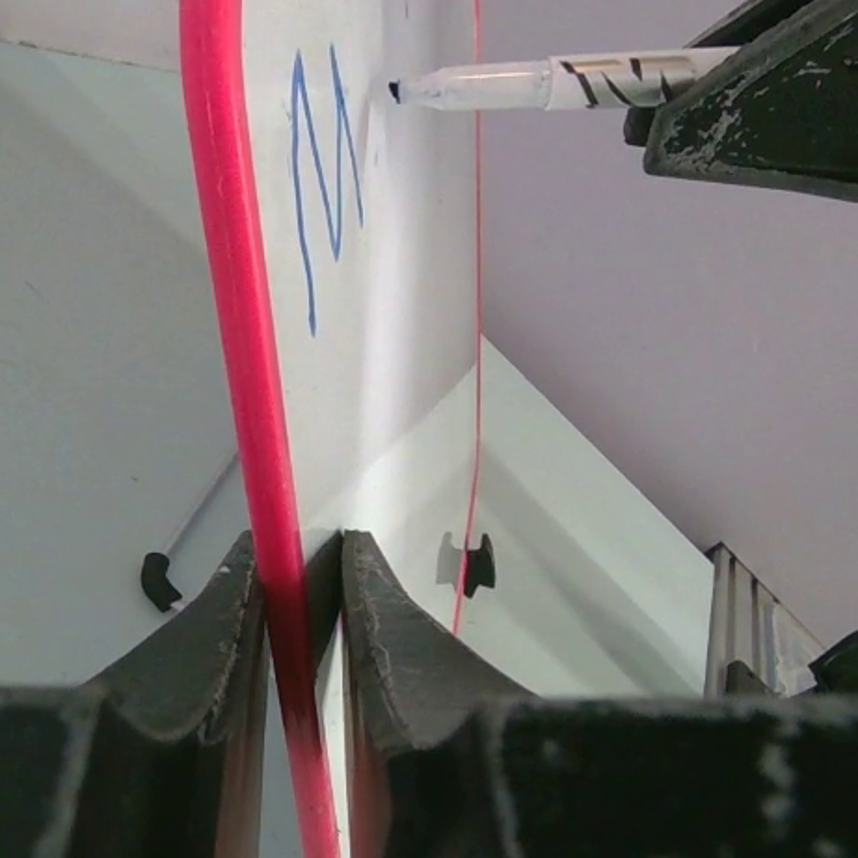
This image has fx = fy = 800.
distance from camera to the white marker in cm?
15.5
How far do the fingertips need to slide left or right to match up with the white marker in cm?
right: 5.8
